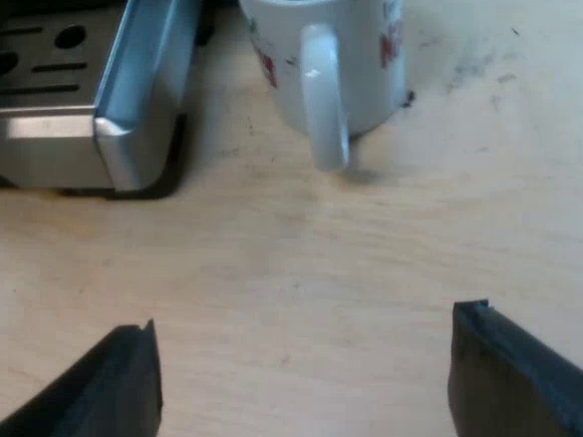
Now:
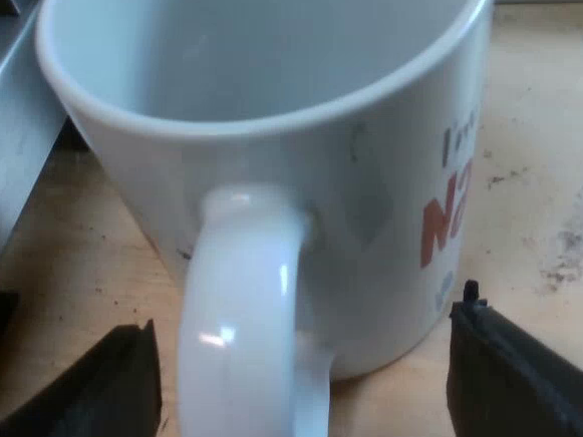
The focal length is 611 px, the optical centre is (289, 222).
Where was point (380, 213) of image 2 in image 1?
[362, 38]
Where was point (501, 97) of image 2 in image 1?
[430, 3]
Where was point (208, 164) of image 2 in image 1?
[302, 17]
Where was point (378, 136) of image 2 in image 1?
[360, 4]
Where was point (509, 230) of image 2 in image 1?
[430, 67]
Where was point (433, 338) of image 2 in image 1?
[392, 116]
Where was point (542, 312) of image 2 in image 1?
[443, 101]
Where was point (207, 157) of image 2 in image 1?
[302, 14]
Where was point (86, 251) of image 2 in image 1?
[216, 94]
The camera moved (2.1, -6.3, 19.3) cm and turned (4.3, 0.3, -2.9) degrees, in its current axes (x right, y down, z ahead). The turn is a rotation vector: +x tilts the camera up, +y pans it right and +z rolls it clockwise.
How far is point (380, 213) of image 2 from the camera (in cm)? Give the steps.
Same point in image 1: (362, 38)
Lens distortion: small
Without the rotation = (362, 38) rotated by (-4.3, -0.3, 2.9) degrees = (365, 91)
Disparity in y = 91 − 213 = -122 px
Pixels from centre = 91 − 222 = -131 px
Depth = (focal length × move down − pixels from centre × move ahead) / disparity = (611 × (-6.3) − (-131) × 19.3) / (-122) = (-3849.3 − (-2528.3)) / (-122) = -1321 / (-122) = 10.8 cm
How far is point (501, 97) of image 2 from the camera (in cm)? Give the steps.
Same point in image 1: (430, 3)
Lens distortion: small
Without the rotation = (430, 3) rotated by (-4.3, -0.3, 2.9) degrees = (433, 61)
Disparity in x = 433 − 501 = -68 px
Pixels from centre = 433 − 289 = 144 px
Depth = (focal length × move right − pixels from centre × move ahead) / disparity = (611 × 2.1 − 144 × 19.3) / (-68) = (1283.1 − 2779.2) / (-68) = -1496.1 / (-68) = 22.0 cm
